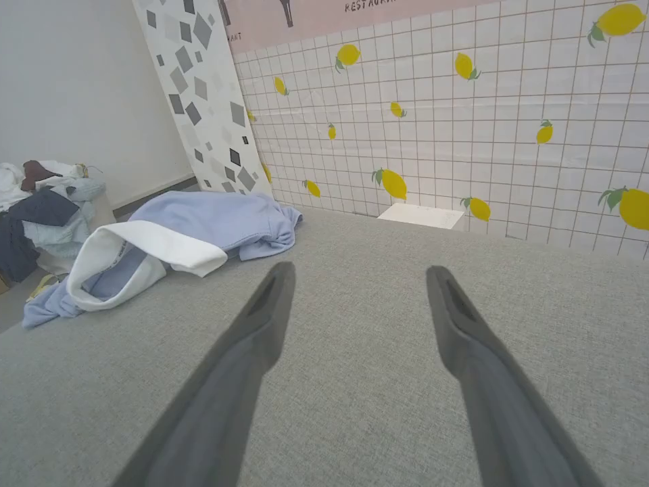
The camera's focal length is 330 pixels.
Input: i need the depth for the point at 603,134
(in centimeters)
Output: ~61.6 cm
Input: does the point at 17,412 sit closer to the lens than the point at 95,192 does
Write 1 for yes and 0 for no.
Output: 1
Input: Does the point at 338,308 sit beyond the 10 cm mark from the camera? Write 1 for yes and 0 for no.
Output: 1
Input: From the camera's point of view, is the point at 506,59 more than 100 cm away? Write 1 for yes and 0 for no.
Output: 0
Input: For this photo, is the point at 445,184 or the point at 637,215 closer to the camera?
Output: the point at 637,215
